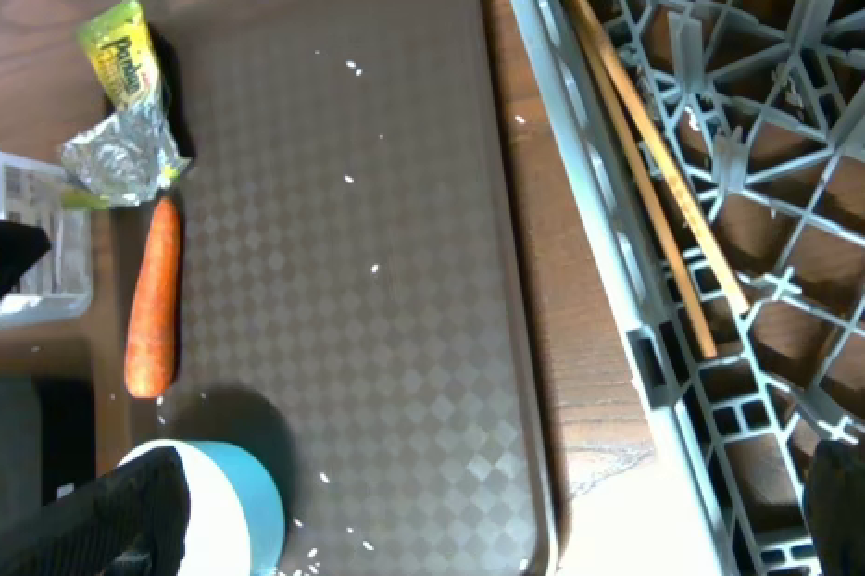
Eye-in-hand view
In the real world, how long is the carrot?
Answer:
The physical length of the carrot comes to roughly 136 mm.
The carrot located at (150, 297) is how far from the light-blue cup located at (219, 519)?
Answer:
Measured point to point, the light-blue cup and the carrot are 154 mm apart.
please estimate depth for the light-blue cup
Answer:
Seen from the camera, the light-blue cup lies at a depth of 372 mm.
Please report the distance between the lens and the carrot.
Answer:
Looking through the camera, the carrot is about 405 mm away.
